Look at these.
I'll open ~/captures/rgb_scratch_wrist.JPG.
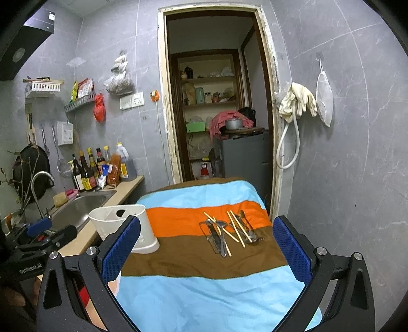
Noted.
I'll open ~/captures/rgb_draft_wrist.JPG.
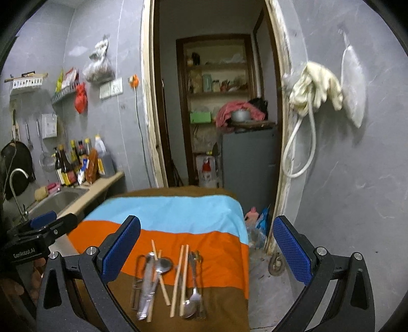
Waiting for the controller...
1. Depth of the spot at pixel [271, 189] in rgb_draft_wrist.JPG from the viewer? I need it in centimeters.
Depth: 124.4cm.
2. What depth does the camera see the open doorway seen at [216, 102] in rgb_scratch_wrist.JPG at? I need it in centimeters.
Approximately 207.1cm.
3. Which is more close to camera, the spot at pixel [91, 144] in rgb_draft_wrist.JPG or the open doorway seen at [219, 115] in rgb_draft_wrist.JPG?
The nearer one is the spot at pixel [91, 144] in rgb_draft_wrist.JPG.
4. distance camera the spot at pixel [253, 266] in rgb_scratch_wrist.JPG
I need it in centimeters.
Maybe 30.1cm.
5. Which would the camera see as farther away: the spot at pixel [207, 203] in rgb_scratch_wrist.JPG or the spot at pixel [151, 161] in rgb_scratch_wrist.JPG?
The spot at pixel [151, 161] in rgb_scratch_wrist.JPG, by depth.
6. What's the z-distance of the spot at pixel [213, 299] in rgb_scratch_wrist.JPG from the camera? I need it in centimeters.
Roughly 23.1cm.
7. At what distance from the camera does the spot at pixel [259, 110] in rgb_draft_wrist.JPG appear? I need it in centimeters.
About 154.3cm.
